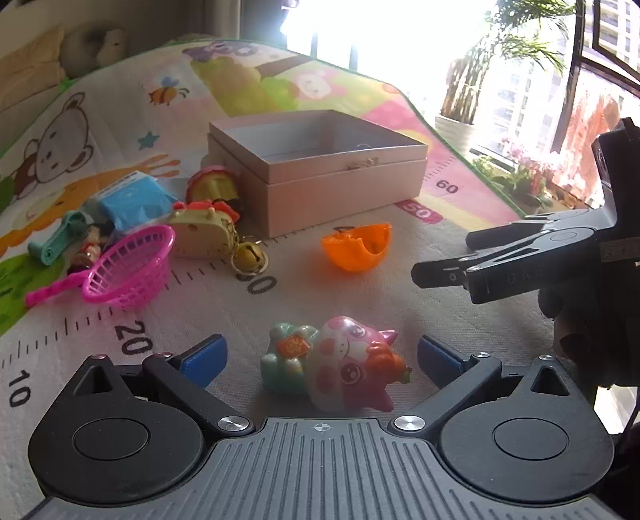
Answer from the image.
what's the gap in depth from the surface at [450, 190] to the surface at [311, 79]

Approx. 0.170 meters

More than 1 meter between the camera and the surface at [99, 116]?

No

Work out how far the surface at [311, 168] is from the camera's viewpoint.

Approx. 0.245 meters

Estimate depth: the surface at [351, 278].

Approx. 0.231 meters

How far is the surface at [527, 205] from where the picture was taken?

Approx. 1.353 meters

